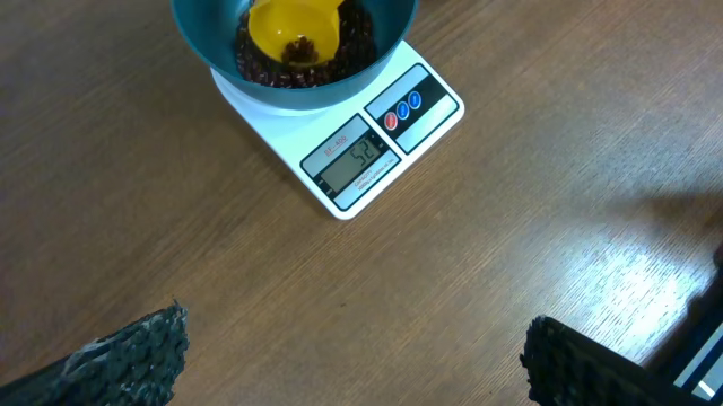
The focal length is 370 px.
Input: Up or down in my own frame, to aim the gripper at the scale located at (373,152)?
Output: Down.
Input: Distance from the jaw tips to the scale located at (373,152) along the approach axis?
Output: 0.230 m forward.
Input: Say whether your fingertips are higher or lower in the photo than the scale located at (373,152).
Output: Lower.
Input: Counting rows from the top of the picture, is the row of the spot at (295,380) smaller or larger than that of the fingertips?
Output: Larger.
